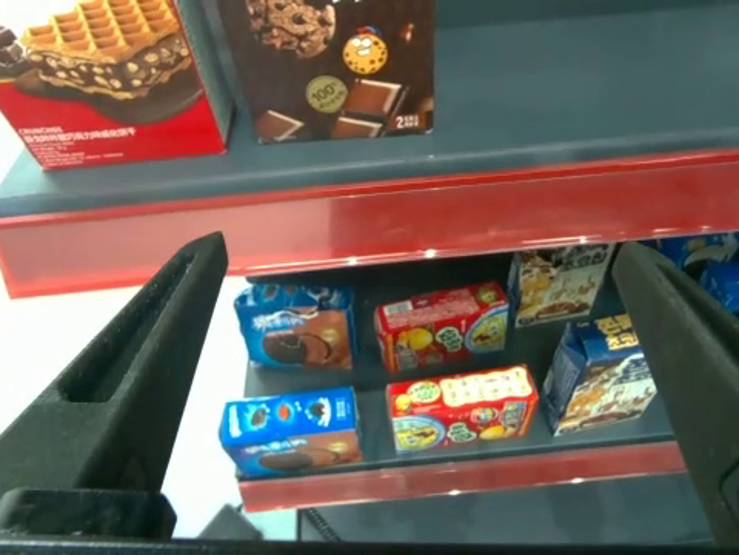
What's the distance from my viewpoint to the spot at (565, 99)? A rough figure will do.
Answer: approx. 10 inches
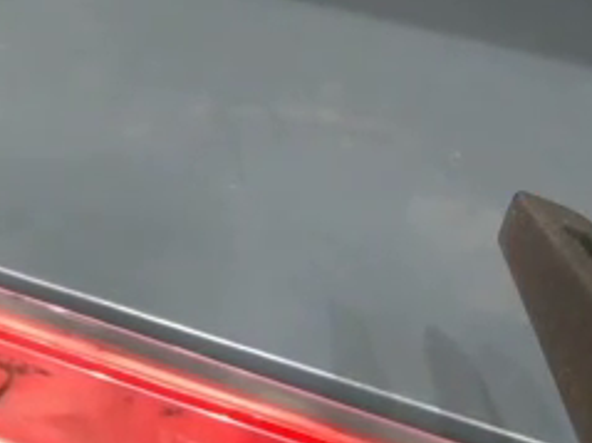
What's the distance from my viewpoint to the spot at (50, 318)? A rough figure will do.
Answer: approx. 7 inches
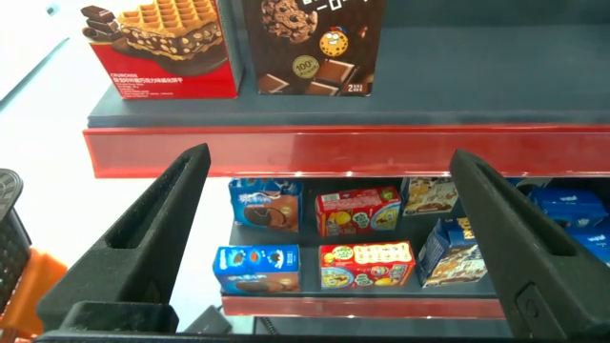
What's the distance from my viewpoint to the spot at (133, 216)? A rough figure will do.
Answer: approx. 3 inches
